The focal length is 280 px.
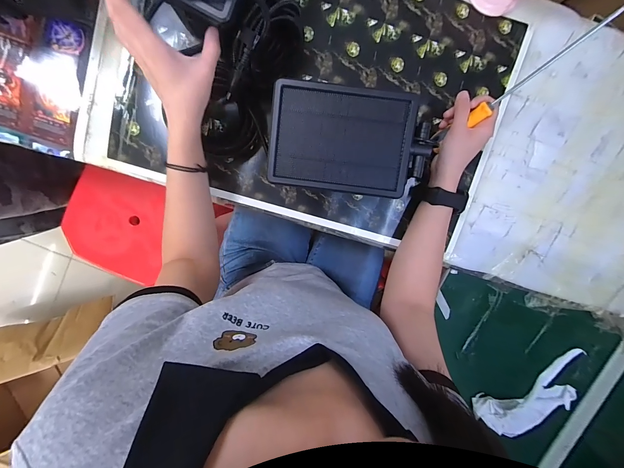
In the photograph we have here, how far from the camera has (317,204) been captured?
467 millimetres

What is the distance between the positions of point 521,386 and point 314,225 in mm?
512

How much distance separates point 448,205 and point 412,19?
0.285m

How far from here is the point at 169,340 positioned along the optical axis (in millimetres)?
239

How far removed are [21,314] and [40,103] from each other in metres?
1.136

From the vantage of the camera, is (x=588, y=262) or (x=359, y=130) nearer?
(x=359, y=130)

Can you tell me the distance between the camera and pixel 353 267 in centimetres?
65.0

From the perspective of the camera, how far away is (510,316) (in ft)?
1.741

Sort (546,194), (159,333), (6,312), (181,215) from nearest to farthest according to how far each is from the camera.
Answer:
(159,333), (181,215), (546,194), (6,312)

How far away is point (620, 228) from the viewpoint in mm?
484

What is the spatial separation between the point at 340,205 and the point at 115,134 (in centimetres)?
36.6

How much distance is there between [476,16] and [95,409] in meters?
0.640

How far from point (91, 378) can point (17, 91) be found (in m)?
0.454

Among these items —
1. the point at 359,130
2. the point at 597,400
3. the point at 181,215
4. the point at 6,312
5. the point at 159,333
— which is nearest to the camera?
the point at 159,333

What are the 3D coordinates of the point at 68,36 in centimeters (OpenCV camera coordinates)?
(-34.5, -28.0, 40.0)

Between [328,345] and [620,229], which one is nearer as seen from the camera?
[328,345]

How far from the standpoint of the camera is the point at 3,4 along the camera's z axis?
348 mm

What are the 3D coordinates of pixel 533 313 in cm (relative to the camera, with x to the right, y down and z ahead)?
(41.7, 15.0, 53.1)

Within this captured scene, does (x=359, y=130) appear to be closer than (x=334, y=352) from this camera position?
No

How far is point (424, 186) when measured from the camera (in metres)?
0.452

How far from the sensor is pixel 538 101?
1.476 ft

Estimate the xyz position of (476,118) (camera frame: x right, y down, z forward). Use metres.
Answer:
(0.232, -0.163, 0.397)

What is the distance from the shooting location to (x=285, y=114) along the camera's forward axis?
32.6cm
